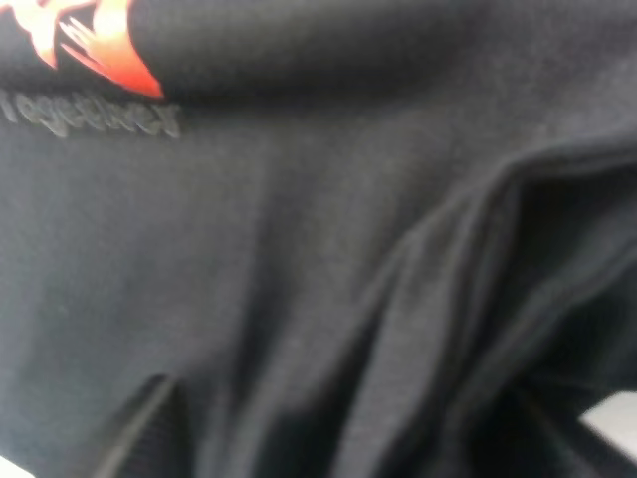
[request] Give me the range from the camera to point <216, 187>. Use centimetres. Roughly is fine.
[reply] roughly 15 cm
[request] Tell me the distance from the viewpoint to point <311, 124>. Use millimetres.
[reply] roughly 136 mm
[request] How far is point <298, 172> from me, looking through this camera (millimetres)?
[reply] roughly 138 mm
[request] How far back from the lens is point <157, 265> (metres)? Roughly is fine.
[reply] roughly 0.16 m
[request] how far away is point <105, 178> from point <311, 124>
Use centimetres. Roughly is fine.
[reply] roughly 7 cm
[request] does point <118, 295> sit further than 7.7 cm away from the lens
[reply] yes
